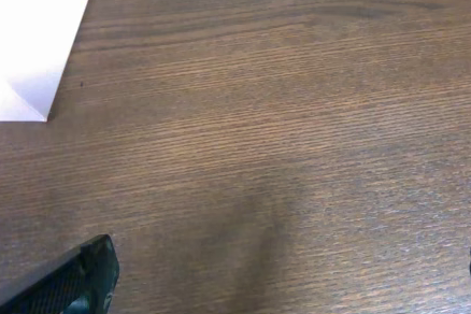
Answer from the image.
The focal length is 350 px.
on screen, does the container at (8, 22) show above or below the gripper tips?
above
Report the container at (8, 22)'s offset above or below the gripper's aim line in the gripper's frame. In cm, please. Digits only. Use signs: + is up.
4.6
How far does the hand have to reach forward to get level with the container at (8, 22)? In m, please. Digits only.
0.116
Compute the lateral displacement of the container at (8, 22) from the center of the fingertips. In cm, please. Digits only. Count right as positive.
-14.7
